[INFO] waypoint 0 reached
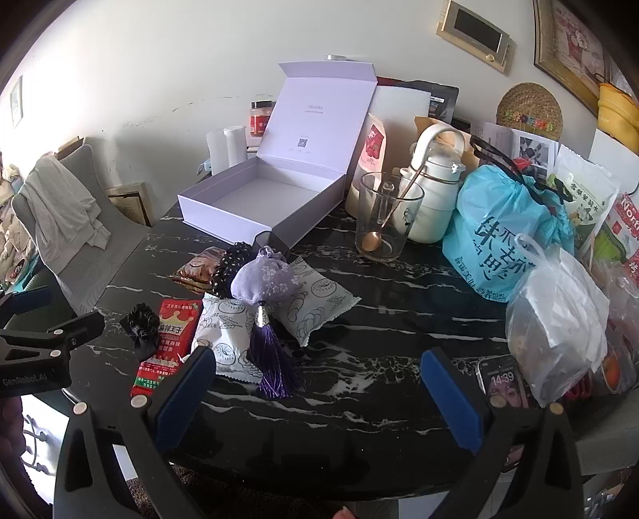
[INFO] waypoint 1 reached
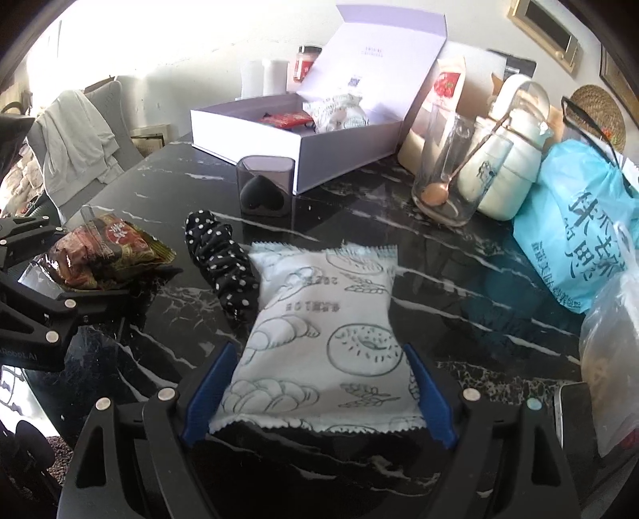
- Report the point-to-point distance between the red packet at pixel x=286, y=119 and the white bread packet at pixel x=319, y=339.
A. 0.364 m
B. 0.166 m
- A.
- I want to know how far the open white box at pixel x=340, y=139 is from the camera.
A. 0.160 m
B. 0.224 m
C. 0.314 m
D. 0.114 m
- B.
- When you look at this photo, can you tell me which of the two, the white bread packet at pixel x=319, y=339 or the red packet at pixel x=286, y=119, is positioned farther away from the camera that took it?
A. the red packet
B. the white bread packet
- A.
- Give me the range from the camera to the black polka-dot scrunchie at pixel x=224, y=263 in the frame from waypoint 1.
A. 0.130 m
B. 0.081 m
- A.
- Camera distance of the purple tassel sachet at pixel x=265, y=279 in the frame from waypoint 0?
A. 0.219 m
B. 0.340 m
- A.
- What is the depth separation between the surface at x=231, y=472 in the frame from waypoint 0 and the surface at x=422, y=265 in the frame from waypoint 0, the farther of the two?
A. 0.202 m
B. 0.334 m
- A.
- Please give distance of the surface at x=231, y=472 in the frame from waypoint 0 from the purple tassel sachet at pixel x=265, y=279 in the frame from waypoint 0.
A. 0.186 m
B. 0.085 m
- A.
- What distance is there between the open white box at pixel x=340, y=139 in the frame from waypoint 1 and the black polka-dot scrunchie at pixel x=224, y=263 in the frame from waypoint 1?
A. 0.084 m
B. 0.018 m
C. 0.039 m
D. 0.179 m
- D.
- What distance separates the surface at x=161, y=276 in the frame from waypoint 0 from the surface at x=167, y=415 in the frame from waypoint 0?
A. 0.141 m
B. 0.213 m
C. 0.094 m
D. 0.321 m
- D.
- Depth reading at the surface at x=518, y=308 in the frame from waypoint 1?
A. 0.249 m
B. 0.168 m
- B.
